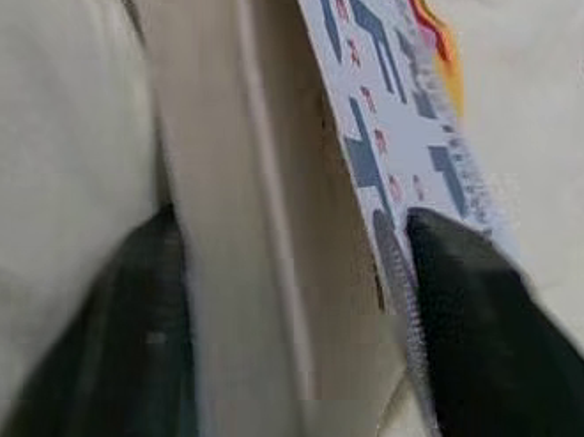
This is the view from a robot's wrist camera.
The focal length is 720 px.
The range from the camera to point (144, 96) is 10.7 centimeters.
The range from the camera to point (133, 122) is 9.7 centimeters.
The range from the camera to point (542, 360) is 8.1 centimeters.
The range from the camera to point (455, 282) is 9.2 centimeters.
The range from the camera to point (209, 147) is 10.3 centimeters.
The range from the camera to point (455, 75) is 27.9 centimeters.
